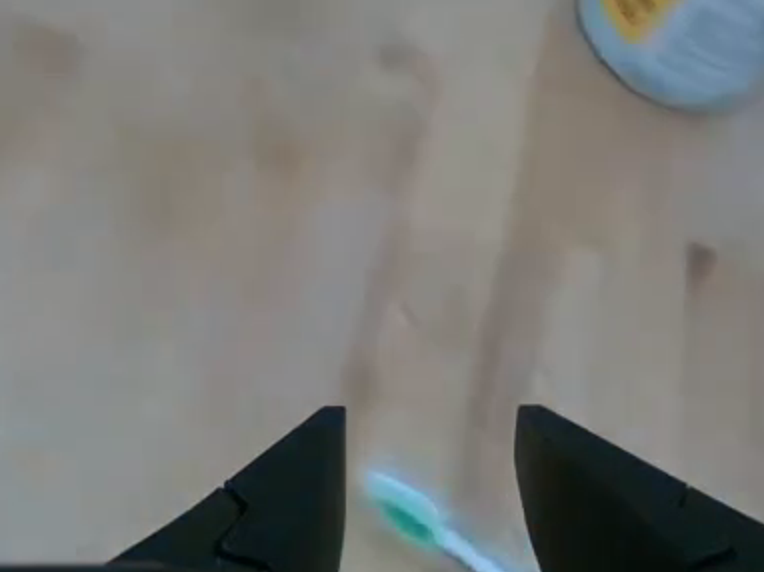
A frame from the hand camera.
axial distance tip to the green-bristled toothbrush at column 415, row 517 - 88 mm
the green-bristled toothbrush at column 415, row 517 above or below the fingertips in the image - below
